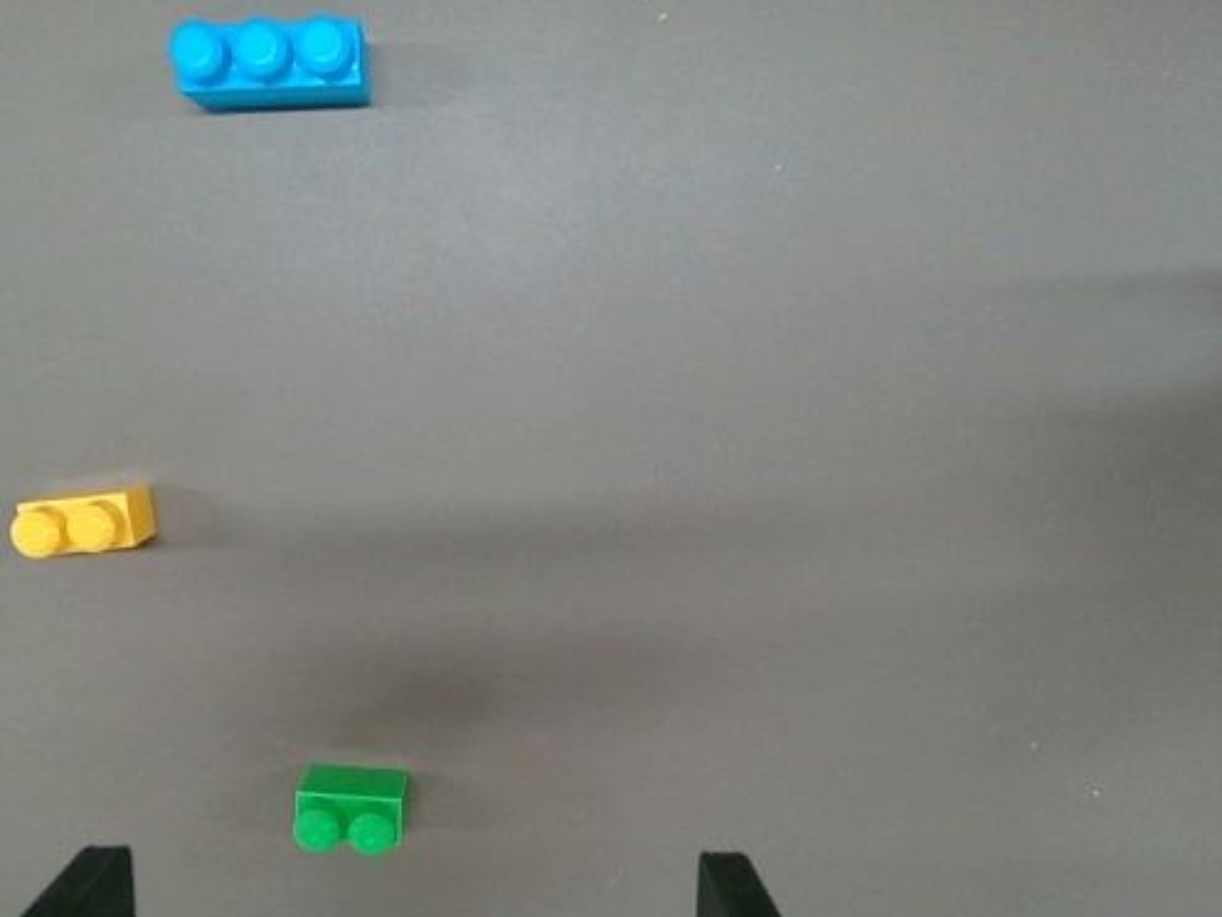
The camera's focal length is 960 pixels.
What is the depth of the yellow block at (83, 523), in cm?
50.3
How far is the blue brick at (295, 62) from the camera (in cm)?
48.0
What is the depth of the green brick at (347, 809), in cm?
56.0
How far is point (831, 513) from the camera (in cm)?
56.5
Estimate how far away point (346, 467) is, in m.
0.562
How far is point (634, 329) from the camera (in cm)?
54.6
